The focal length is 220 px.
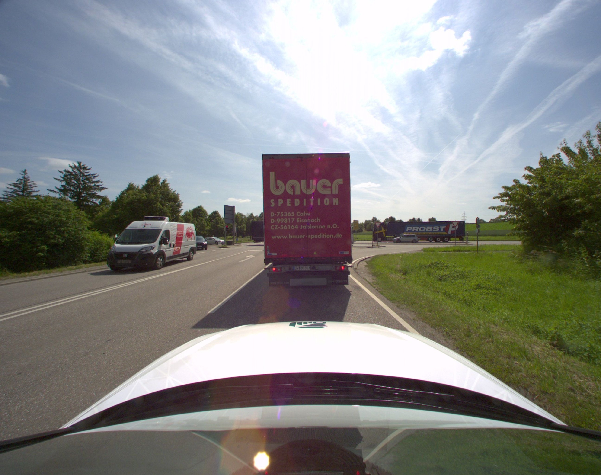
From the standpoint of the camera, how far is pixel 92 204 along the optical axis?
48047mm

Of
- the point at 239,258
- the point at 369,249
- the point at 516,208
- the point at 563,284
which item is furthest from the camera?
the point at 369,249

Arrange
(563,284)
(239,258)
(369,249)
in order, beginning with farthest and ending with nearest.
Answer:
1. (369,249)
2. (239,258)
3. (563,284)

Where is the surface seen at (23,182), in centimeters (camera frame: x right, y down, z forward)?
(-5692, -1064, 4546)

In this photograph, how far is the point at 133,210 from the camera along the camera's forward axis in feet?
90.4

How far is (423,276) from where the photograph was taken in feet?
27.7

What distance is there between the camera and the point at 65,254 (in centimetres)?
1391

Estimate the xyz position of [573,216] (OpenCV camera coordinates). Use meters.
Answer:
(12.43, -0.90, 10.40)

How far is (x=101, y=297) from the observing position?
19.1ft

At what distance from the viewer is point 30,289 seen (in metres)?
6.81

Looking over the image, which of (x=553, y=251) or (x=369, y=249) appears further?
(x=369, y=249)

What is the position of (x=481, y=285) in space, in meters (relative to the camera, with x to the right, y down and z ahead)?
(5.74, 1.58, 7.31)

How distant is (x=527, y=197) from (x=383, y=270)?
7409 millimetres

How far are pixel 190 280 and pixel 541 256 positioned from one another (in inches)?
523

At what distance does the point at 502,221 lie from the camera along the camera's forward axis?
11526 mm

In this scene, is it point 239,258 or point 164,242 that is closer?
point 164,242

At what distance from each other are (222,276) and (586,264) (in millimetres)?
12761

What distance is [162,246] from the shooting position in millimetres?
11185

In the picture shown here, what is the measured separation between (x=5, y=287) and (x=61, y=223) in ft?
30.9

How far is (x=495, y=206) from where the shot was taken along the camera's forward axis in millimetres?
12406

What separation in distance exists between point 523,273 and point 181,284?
40.7ft

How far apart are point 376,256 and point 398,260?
1759 mm

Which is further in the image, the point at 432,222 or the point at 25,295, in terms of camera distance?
the point at 432,222
